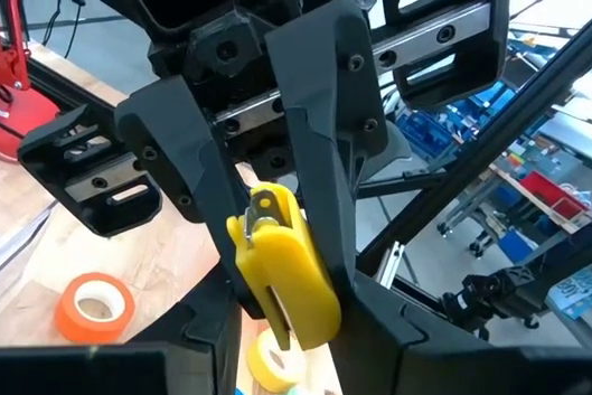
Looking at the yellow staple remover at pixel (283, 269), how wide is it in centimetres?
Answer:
1.6 cm
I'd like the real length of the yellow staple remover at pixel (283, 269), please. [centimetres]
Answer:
Looks like 3.7 cm.
